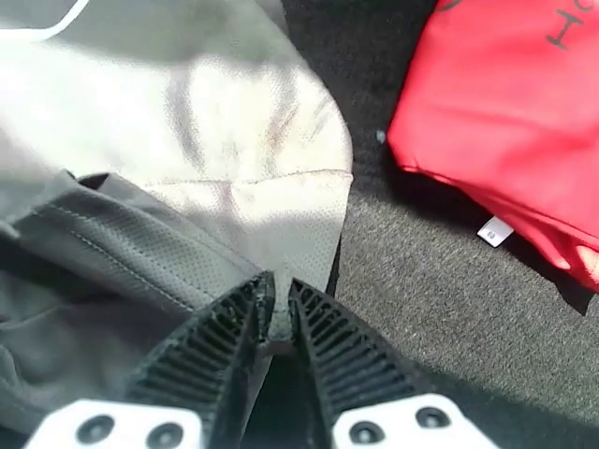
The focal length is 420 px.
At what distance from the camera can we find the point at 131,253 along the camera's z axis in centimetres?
15.4

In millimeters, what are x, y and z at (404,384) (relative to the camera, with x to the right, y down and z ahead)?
(22, 34, 87)

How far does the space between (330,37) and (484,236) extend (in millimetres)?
142

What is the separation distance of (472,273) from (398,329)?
0.054 metres

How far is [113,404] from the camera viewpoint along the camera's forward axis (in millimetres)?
77

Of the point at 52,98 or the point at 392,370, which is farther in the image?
the point at 52,98

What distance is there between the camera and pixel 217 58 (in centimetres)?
20.6

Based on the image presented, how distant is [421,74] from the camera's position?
0.730 ft

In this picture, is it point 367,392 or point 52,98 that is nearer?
point 367,392

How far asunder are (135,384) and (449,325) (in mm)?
200

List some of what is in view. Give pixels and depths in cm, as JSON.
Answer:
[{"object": "small white label", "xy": [493, 231], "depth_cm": 24.7}]

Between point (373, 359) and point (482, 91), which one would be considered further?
point (482, 91)

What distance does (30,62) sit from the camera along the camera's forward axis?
204 millimetres

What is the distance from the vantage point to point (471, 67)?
0.218 meters

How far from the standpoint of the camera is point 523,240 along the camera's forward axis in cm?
25.2

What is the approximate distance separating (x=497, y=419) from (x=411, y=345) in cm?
7.0

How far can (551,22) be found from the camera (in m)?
0.217

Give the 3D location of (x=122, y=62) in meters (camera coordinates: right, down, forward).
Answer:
(-0.083, -0.074, 0.204)
